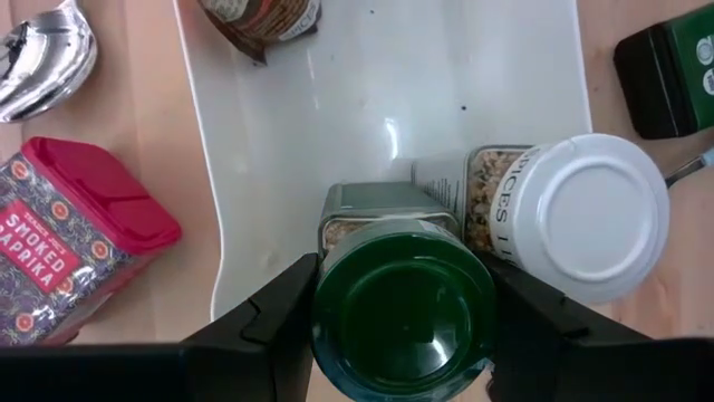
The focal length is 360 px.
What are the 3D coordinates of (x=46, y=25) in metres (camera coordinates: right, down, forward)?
(-0.152, -0.086, 0.173)

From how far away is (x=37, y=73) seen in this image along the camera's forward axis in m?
0.168

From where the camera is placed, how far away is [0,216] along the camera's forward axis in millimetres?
147

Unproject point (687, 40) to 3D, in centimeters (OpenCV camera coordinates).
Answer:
(15.8, -7.9, 17.3)

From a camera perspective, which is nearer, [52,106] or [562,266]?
[562,266]

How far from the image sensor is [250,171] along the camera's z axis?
0.192 meters

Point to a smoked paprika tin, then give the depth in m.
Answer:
[67, 236], 0.148 m

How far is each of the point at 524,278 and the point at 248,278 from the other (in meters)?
0.153

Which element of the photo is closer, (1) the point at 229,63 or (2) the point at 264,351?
(2) the point at 264,351

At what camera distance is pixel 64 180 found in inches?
5.68

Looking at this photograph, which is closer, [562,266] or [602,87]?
[562,266]

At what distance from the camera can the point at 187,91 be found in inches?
7.47

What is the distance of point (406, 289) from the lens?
8.1 centimetres

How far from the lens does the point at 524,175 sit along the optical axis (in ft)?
0.297

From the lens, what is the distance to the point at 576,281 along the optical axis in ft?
0.302

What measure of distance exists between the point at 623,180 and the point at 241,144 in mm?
165

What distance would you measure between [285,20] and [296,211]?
3.66 inches

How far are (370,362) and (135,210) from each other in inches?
5.43

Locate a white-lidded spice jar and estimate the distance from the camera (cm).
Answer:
(580, 218), 9.1 cm
